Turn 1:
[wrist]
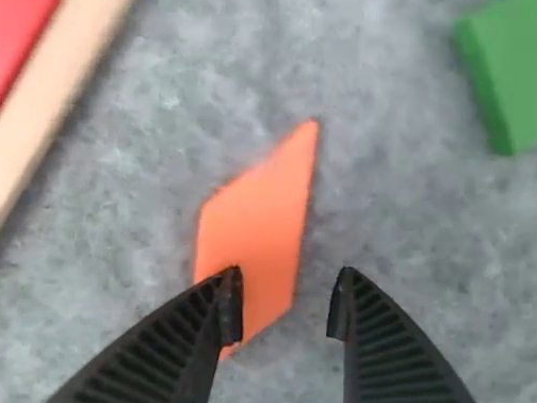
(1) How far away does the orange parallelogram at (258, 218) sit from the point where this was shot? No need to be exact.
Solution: 12cm
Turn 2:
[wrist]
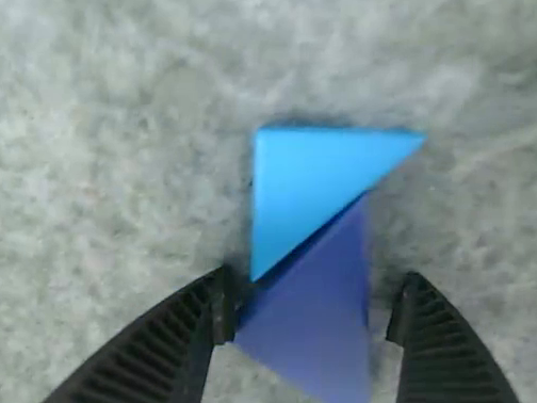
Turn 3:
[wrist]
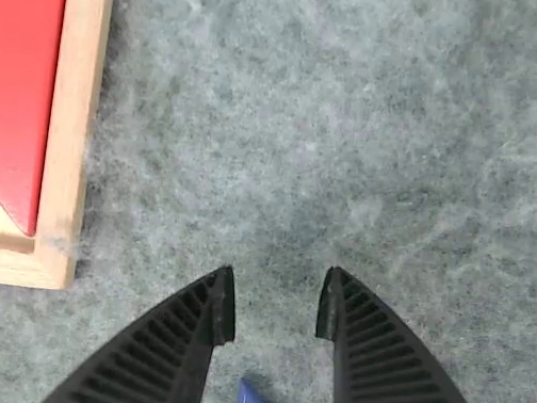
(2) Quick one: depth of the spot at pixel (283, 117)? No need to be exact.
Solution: 15cm
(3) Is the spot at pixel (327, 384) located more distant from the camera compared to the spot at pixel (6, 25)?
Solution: Yep
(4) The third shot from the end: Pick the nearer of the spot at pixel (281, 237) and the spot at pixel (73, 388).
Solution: The spot at pixel (73, 388)
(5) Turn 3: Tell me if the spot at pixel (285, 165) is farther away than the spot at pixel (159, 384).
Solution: Yep
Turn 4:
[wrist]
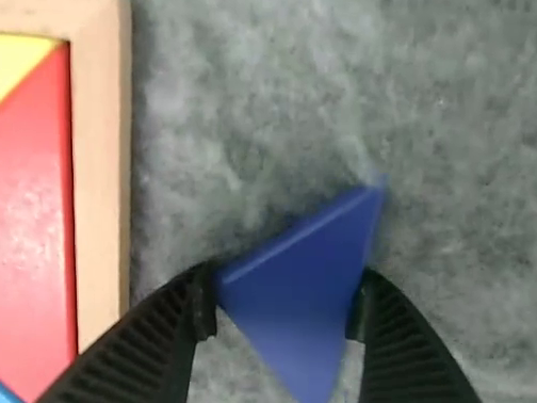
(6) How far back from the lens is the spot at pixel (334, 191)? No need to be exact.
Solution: 11cm
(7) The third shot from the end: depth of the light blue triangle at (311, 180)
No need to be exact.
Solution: 10cm
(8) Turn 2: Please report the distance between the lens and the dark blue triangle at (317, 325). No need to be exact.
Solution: 12cm
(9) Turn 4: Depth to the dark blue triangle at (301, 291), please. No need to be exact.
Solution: 11cm
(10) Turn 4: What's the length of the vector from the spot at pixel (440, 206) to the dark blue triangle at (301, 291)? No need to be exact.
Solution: 4cm
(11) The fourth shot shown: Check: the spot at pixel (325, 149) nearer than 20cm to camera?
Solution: Yep
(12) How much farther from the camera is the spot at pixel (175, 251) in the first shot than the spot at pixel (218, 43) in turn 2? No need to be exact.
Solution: 2cm
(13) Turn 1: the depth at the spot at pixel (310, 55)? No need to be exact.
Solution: 12cm
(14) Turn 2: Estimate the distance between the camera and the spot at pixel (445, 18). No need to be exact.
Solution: 10cm
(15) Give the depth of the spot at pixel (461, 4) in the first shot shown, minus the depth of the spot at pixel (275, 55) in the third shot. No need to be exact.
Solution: -3cm
